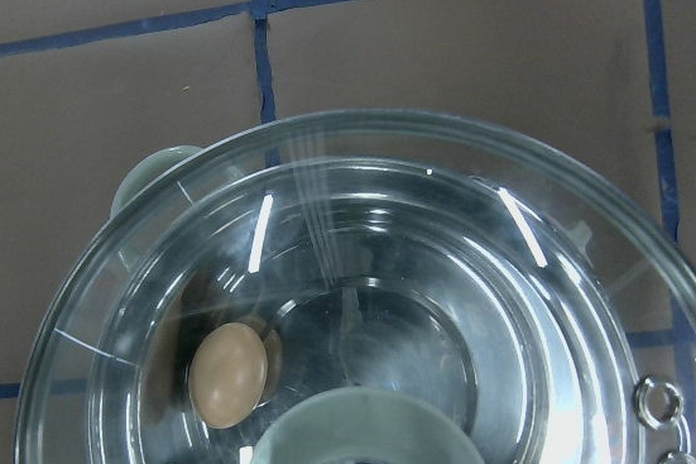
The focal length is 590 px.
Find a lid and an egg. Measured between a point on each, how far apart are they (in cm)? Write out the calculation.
Lid: pixel (430, 257), depth ~ 26.2 cm
Egg: pixel (230, 366), depth ~ 31.9 cm
Gap in the image plane ~ 11.2 cm
Depth gap = 31.9 - 26.2 = 5.7 cm
Total distance = sqrt(gap in the image plane**2 + depth gap**2) = sqrt(11.2**2 + 5.7**2) = 12.6 cm
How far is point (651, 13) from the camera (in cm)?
35.5
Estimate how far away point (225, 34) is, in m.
0.389
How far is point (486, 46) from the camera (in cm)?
36.8
